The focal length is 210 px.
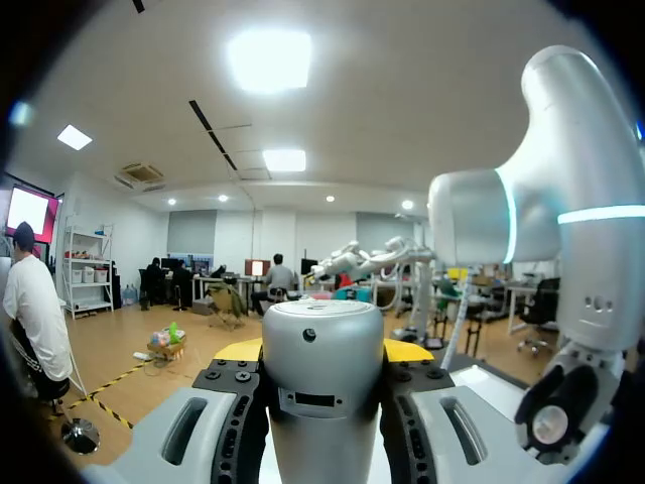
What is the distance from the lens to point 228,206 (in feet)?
14.752

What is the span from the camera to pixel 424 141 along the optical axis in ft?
7.494

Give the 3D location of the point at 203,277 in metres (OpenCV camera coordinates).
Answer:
(-2.777, 0.628, 4.158)

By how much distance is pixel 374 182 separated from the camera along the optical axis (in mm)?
3705

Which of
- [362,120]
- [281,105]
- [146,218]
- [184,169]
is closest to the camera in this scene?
[281,105]

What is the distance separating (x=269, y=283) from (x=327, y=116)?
2.985 meters

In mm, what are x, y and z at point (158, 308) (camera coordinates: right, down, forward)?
(-3690, 1276, 3454)

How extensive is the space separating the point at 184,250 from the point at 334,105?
4.534 meters

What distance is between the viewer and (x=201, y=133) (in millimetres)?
2005

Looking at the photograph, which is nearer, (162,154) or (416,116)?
(416,116)

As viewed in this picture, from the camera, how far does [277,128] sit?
7.151 feet

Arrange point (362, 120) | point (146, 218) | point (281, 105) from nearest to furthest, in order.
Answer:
point (281, 105) < point (362, 120) < point (146, 218)

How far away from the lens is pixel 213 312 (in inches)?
146.60

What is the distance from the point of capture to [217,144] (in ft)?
7.590

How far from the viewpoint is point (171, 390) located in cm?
109.9

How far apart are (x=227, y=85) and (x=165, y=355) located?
9.047 feet

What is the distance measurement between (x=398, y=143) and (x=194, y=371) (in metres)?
3.517

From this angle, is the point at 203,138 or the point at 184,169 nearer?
the point at 203,138

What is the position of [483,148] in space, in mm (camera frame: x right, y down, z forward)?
(2105, -1368, 2083)

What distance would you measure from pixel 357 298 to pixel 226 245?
13.211 feet

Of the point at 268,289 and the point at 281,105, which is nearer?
the point at 281,105

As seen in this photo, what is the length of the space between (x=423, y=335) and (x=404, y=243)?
120.6 centimetres

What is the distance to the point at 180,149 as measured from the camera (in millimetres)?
2238
